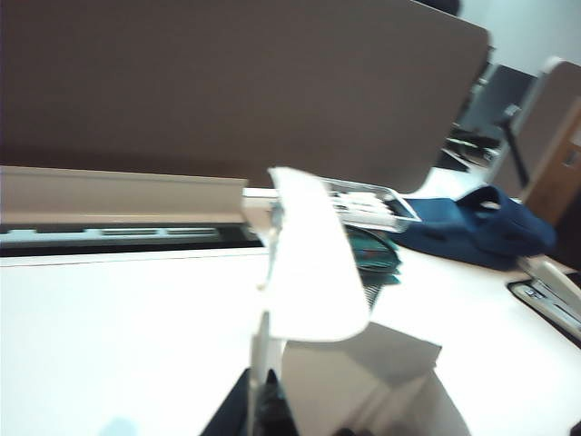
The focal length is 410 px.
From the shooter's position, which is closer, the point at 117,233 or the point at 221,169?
the point at 117,233

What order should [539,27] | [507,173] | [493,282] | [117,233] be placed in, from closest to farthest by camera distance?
[117,233] < [493,282] < [507,173] < [539,27]

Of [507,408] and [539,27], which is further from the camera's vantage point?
[539,27]

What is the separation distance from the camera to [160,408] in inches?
13.02

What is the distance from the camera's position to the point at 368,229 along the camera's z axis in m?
0.59

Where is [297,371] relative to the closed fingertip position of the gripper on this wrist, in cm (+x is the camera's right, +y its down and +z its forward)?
(0.9, 4.0, 11.8)

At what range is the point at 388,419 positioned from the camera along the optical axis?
22.9 centimetres

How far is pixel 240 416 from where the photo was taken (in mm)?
80

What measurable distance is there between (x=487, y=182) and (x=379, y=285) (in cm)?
52.8

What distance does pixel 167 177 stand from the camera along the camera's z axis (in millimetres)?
561

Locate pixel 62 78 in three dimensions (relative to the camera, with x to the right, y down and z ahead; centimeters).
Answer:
(-26.7, -15.9, 46.8)

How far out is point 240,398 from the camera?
0.08 metres

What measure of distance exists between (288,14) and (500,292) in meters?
0.52

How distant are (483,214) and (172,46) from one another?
0.56 metres

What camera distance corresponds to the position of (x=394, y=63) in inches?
25.76

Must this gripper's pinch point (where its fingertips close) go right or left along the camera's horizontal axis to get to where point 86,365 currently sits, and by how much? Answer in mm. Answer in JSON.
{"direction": "left", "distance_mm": 167}

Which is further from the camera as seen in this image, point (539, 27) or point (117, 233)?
point (539, 27)

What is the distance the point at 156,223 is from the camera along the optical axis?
55.5 centimetres

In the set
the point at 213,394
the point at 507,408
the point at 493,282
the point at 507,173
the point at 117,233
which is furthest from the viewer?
the point at 507,173

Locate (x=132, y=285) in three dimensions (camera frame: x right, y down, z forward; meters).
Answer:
(-0.176, 0.070, 0.439)

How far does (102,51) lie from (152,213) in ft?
0.68

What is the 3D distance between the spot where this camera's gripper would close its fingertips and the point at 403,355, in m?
0.14

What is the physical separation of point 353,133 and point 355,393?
1.766 ft

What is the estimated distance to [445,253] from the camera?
69.2 centimetres

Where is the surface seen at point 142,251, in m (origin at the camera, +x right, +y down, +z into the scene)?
(-0.186, 0.038, 0.492)

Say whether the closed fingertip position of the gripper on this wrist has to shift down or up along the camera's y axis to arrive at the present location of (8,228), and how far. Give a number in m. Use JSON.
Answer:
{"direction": "up", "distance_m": 0.028}

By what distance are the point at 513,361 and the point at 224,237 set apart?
39.9 centimetres
